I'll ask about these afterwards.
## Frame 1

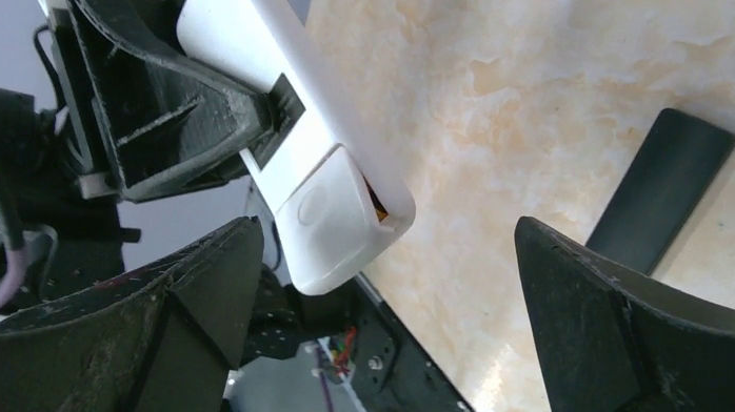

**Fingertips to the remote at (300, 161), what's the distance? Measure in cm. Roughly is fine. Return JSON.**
{"value_cm": 4}

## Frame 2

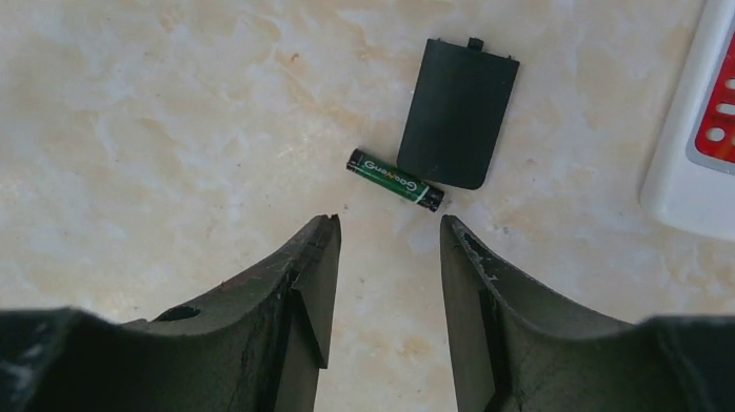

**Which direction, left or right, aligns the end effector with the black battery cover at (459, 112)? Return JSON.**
{"value": "right"}

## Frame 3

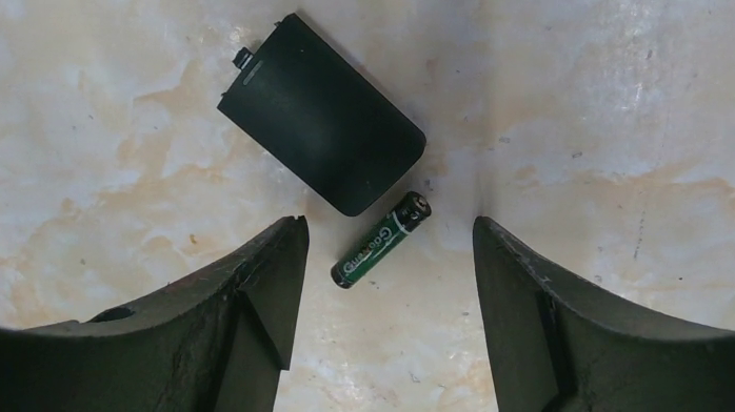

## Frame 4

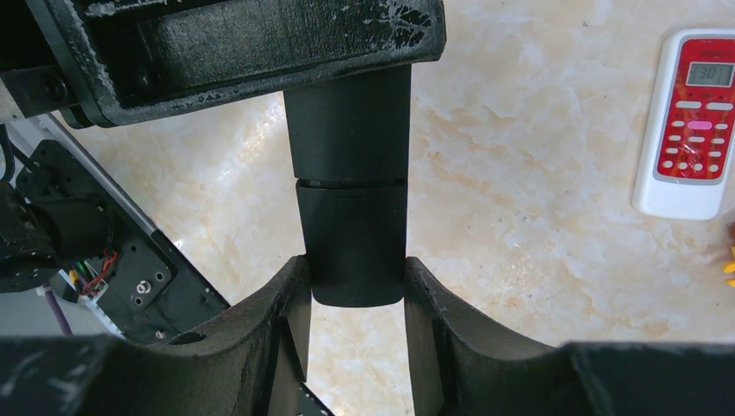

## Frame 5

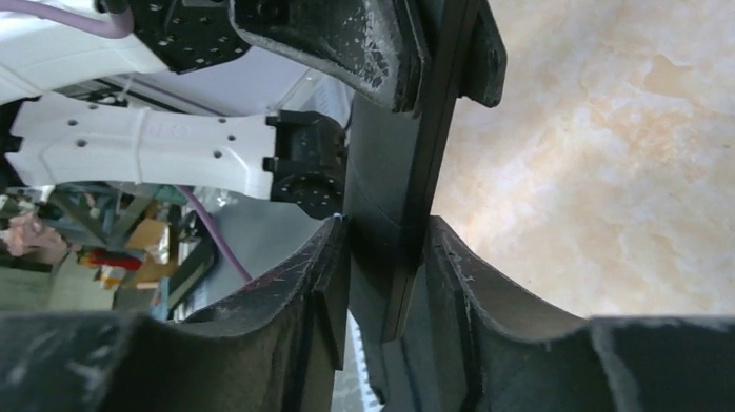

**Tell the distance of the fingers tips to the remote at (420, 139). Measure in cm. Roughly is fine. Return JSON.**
{"value_cm": 5}

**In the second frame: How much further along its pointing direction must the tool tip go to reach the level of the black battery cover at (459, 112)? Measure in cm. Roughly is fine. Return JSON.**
{"value_cm": 5}

